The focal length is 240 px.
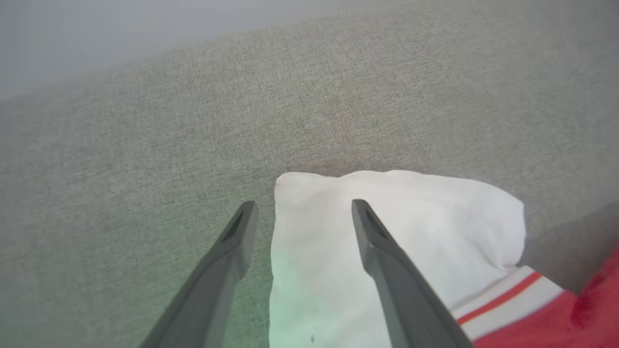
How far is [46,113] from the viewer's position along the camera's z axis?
0.512ft

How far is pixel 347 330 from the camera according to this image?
0.386 feet

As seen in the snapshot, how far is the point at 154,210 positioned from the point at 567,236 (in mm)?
256

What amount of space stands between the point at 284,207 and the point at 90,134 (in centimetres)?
13.8

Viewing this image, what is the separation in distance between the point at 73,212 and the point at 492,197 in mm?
248

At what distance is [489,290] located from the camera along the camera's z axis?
4.64 inches

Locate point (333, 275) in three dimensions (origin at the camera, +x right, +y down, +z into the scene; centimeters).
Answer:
(1.3, 5.6, 12.4)

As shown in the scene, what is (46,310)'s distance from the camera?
0.406 ft

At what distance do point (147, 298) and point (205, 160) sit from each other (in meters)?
0.08

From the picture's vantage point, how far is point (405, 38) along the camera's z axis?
0.598 feet

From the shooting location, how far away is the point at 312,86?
0.17m

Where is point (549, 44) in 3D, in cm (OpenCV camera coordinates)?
(20.6, -10.6, 19.2)

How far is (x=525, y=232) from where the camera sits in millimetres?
138

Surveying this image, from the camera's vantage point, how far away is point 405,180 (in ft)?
0.45

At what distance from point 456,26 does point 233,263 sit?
23.3 cm

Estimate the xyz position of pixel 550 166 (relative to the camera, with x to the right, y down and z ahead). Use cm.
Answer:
(16.5, -0.1, 15.5)

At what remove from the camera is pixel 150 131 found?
0.502 ft

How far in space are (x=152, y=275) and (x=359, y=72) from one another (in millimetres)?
182
